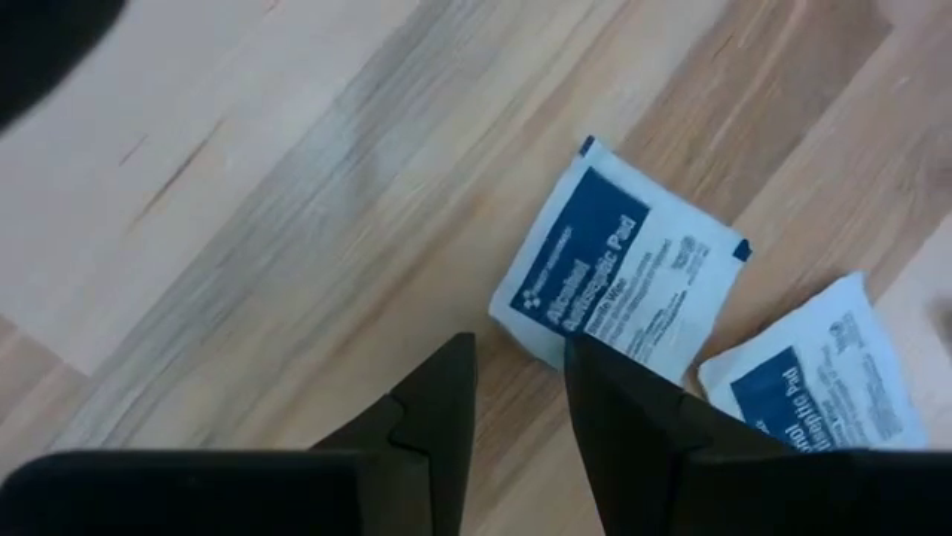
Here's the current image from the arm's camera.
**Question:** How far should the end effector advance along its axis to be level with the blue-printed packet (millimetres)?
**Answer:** 10

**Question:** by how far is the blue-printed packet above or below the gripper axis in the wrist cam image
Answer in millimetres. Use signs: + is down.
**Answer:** -16

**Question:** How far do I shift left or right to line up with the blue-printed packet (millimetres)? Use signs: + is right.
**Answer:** +26

